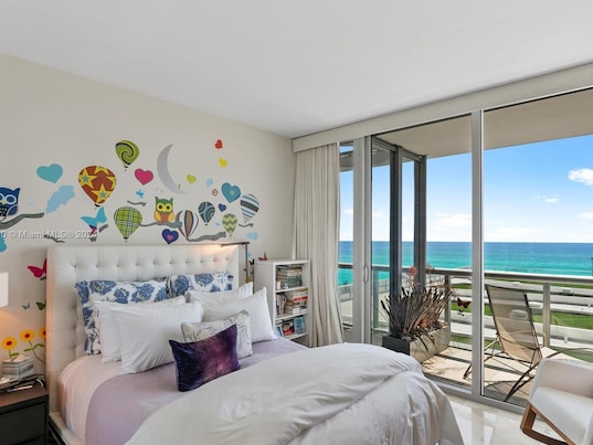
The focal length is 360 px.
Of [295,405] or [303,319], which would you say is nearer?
[295,405]

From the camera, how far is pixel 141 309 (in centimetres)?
230

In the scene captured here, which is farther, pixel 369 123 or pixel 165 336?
pixel 369 123

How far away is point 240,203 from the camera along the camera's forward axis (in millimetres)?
3843

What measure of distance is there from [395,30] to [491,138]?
1.62 m

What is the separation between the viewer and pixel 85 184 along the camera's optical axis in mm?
2777

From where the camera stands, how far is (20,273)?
2.47 meters

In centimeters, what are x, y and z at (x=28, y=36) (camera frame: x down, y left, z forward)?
(-113, 164, 228)

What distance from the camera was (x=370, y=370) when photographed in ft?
6.02

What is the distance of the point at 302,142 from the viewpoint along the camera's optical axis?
14.3ft

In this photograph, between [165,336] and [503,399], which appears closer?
[165,336]

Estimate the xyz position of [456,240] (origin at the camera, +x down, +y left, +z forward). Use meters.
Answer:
(0.17, -1.51, 3.29)

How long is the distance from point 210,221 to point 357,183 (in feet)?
5.26

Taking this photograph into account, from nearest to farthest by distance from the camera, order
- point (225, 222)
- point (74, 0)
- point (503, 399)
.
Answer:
1. point (74, 0)
2. point (503, 399)
3. point (225, 222)

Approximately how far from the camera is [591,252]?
2.93m

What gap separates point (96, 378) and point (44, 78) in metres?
2.09

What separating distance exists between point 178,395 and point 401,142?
3.10m

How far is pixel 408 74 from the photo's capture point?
8.81 feet

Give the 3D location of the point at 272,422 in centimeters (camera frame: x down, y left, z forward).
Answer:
(77, 9, 135)

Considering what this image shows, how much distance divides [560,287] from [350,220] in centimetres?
206

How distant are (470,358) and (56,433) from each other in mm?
3263

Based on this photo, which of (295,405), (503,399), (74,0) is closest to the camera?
(295,405)

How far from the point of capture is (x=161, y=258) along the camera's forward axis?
304cm
